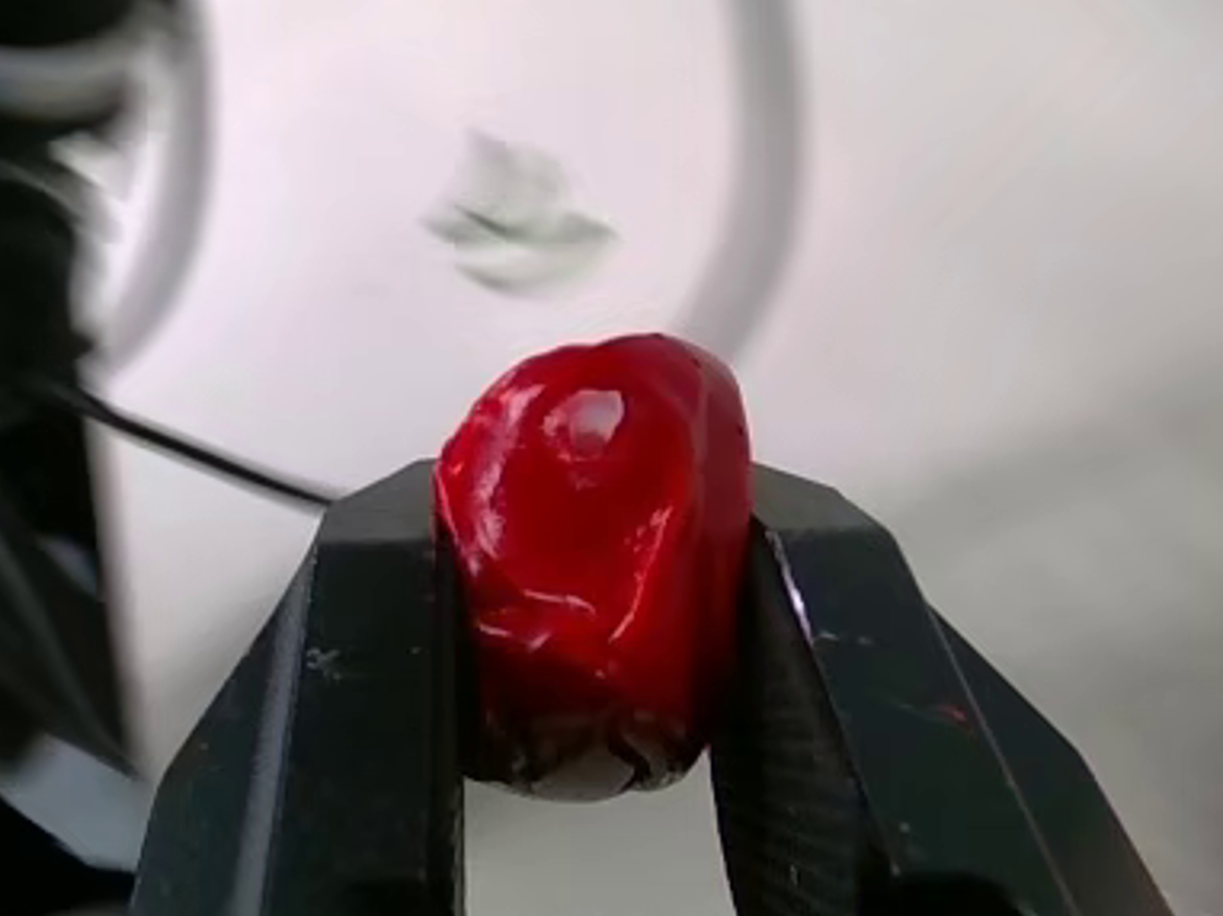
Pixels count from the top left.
Tell me how wide the single red cherry at pixel (587, 546) is. Report lengths in m.
Answer: ~0.017 m.
how long is the thing, the single red cherry at pixel (587, 546)
Report lengths in m.
Answer: ~0.027 m.
What's the distance to the single red cherry at pixel (587, 546) from the camera position? Report lengths in m.
Answer: ~0.073 m.
